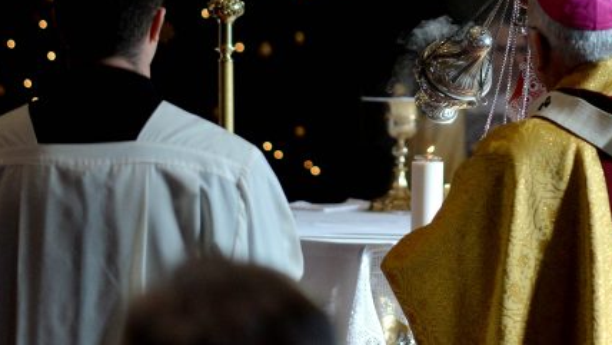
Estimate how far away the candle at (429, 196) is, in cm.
710.7
